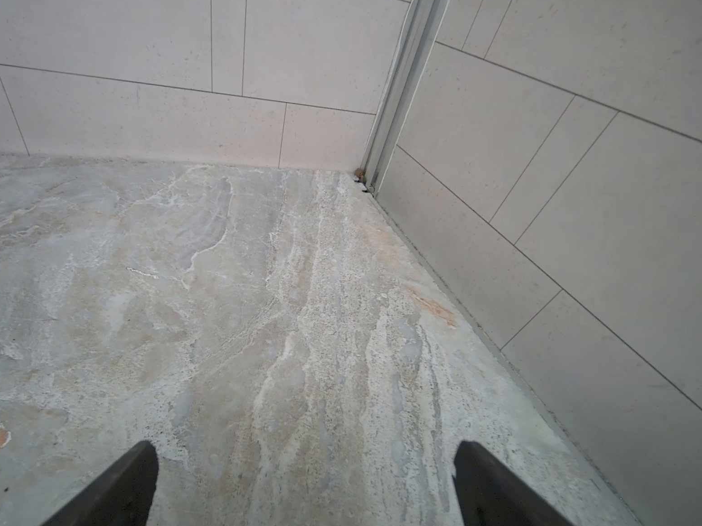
the depth at the spot at pixel [281, 234] in centimeters?
Close to 32.1 cm.
the depth at the spot at pixel [39, 278] in centimeters?
Close to 19.3 cm.
the depth at the spot at pixel [18, 32] in centimeters?
Close to 26.5 cm.
the depth at the spot at pixel [68, 355] in centimeters?
Close to 16.3 cm.
the depth at the spot at pixel [176, 321] in centimeters?
Close to 20.5 cm.
the depth at the spot at pixel [312, 127] in centimeters?
Close to 45.5 cm.
What's the depth of the spot at pixel [550, 512] in this frame in centimeters?
Looks like 6.9 cm.
Using depth, how far is the spot at pixel [18, 32] from the spot at pixel [39, 278] in centimeters?
They're about 25.1 cm apart.
